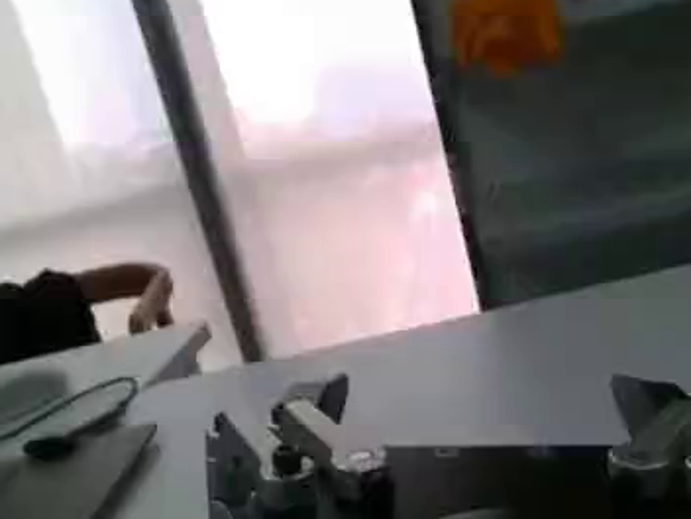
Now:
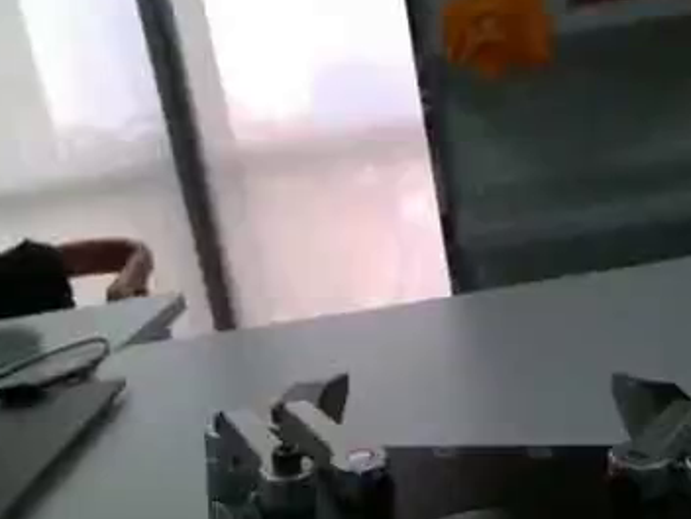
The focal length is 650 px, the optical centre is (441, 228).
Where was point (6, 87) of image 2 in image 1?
[13, 114]
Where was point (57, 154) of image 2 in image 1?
[69, 177]
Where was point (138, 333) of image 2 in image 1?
[165, 368]
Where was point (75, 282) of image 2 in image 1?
[98, 309]
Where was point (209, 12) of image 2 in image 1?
[210, 25]
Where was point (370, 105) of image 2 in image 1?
[376, 106]
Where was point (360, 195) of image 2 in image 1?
[375, 200]
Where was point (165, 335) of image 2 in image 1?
[194, 369]
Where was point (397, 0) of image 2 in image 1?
[400, 0]
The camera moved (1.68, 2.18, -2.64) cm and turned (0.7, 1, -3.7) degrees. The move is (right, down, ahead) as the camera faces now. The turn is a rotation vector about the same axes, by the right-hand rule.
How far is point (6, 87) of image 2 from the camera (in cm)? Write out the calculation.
Same point in image 1: (13, 114)
Lens distortion: small
With the camera's turn undone = (13, 114) rotated by (-0.7, -1, 3.7) degrees = (6, 93)
Parallax in y = 93 − 87 = 6 px, too small to triangulate
Depth by eye ≈ 177.4 cm
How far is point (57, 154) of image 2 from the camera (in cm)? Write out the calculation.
Same point in image 1: (69, 177)
Lens distortion: small
With the camera's turn undone = (69, 177) rotated by (-0.7, -1, 3.7) degrees = (58, 160)
Parallax in y = 160 − 154 = 6 px, too small to triangulate
Depth by eye ≈ 181.2 cm
